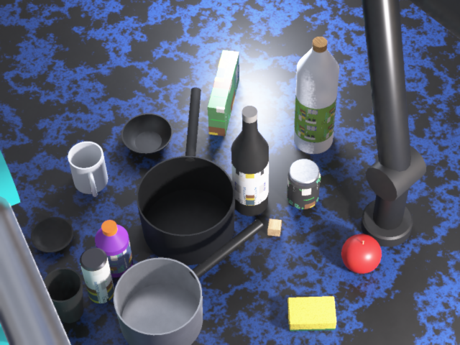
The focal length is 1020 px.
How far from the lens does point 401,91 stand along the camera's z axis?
6.017ft

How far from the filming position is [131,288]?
204.7 cm

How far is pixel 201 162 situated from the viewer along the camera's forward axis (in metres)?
2.140

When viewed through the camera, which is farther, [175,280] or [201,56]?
[201,56]

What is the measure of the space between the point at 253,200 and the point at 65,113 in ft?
1.717

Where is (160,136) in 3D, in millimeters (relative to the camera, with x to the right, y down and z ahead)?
(-157, -82, 2312)

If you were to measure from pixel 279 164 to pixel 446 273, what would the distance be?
0.436 metres

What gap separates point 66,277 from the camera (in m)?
2.011

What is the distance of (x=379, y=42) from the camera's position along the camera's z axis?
174.9 cm

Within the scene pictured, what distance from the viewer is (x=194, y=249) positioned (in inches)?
81.25

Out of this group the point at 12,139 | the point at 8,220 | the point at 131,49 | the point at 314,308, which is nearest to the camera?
the point at 8,220

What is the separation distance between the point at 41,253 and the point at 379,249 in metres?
0.700

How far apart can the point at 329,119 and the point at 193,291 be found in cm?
47.9

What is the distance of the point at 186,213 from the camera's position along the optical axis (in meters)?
2.184

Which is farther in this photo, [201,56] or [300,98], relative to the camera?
[201,56]

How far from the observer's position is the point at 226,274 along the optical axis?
2.097 metres

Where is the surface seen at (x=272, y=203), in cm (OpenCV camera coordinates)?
(9.2, 6.6, 220.0)

